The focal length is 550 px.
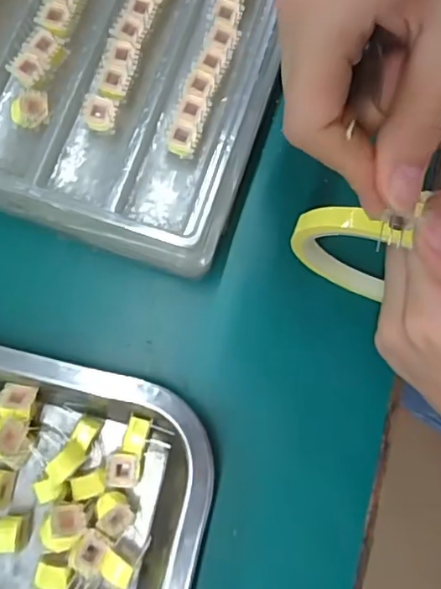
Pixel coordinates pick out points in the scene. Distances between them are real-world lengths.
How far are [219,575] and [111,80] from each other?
0.785ft

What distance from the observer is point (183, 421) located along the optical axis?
28.4 centimetres

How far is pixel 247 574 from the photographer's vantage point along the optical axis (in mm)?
301

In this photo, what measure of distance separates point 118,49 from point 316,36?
0.421 feet

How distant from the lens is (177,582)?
275 mm

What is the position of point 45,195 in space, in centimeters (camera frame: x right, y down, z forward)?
(-7.8, -4.7, 24.5)

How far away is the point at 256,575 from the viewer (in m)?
0.300

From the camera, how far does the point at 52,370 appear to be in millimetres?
283

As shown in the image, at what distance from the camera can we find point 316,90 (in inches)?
6.37

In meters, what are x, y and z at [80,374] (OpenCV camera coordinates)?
(-0.067, 0.033, 0.284)

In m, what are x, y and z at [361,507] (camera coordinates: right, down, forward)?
(0.070, 0.097, 0.301)

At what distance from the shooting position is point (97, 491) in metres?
0.287

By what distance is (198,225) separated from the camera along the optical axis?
24.8cm

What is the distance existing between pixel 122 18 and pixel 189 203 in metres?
0.095

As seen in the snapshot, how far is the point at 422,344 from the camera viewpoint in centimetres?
22.7

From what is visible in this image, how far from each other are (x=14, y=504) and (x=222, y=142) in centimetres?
20.1
